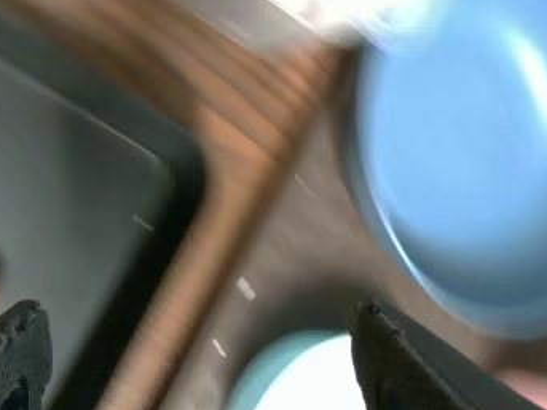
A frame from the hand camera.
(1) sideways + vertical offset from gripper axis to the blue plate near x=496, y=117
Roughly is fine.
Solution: You'd move 194 mm right and 59 mm down.
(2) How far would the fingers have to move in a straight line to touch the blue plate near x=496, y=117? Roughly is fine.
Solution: Looks like 311 mm.
